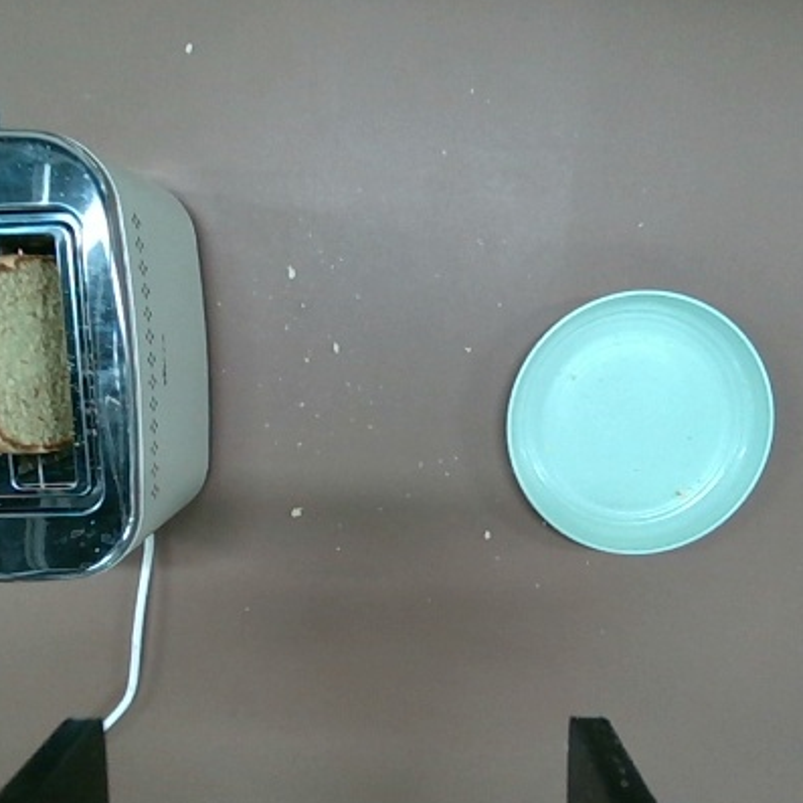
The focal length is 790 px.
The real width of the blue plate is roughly 0.20 m.
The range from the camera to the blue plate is 0.60 m.
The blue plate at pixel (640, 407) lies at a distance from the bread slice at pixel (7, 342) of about 0.43 m.
